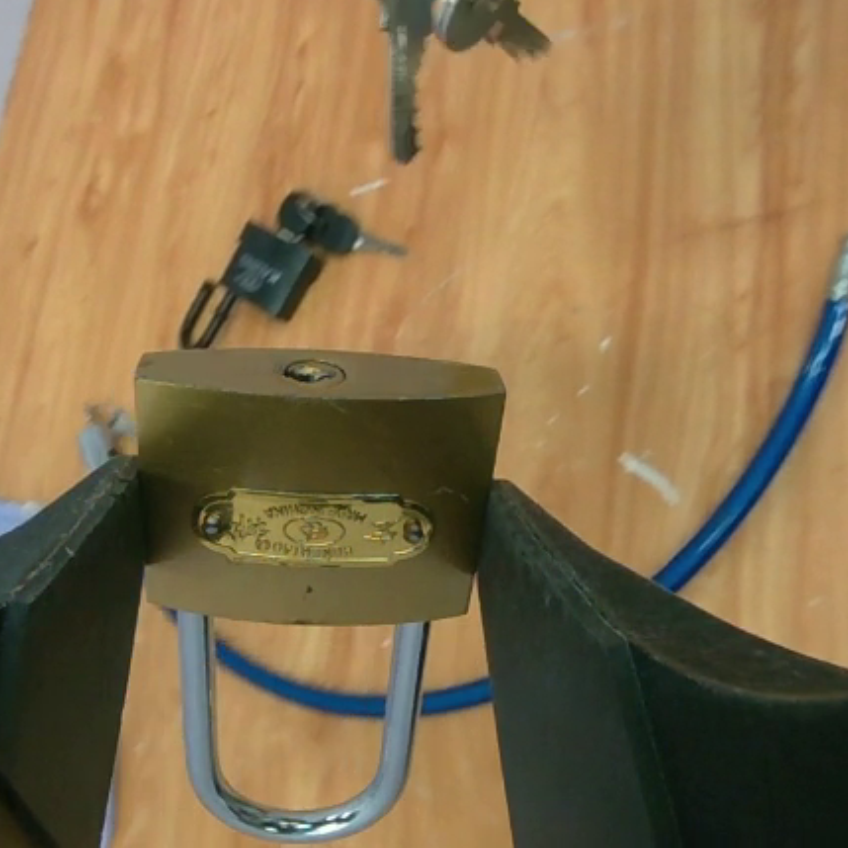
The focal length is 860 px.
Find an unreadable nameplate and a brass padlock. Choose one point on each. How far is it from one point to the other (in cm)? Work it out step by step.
Unreadable nameplate: at (259, 526), depth ≈ 13.2 cm
Brass padlock: at (319, 451), depth ≈ 12.7 cm
Gap across the image ≈ 1.5 cm
Depth gap = 13.2 − 12.7 = 0.5 cm
Distance = √(gap across the image² + depth gap²) = √(1.5² + 0.5²) = 1.6 cm
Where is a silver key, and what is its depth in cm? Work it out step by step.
Position in the image: (481, 16)
Opposite edges: (437, 32), (516, 0)
Span in pixels = √((516 − 437)² + (32 − 0)²) = 85 px
True span ≈ 1.5 cm
Distance from the camera = focal length × true span ÷ span in pixels = 860 × 1.5 ÷ 85 = 15.2 cm
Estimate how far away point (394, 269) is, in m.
0.52
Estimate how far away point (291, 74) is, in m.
0.61
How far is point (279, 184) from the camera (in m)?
0.58
